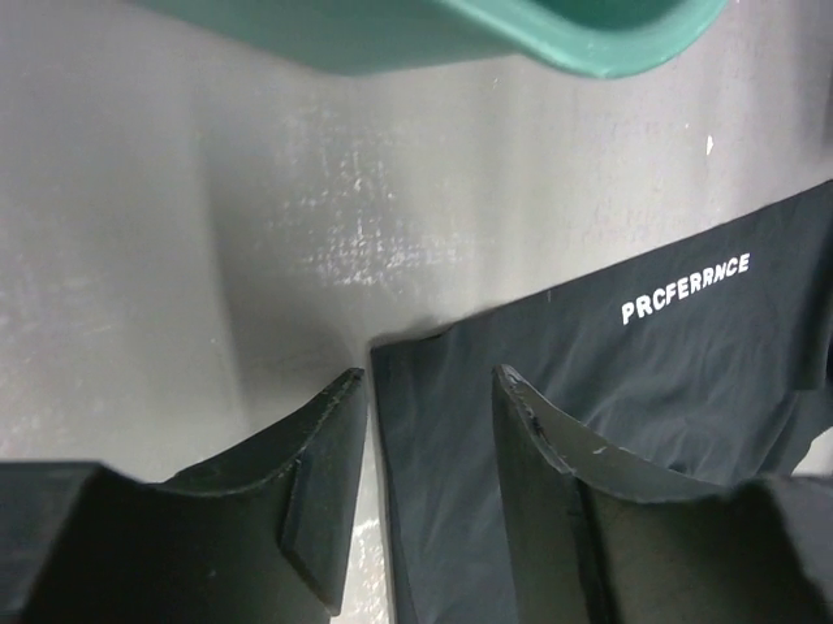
Q1. From where this photo was taken, how far away is the dark fabric located at (710,384)?
A1. 0.245 meters

Q2. Operator check: the dark fabric located at (710,384) left or right of TCP?
A2. right

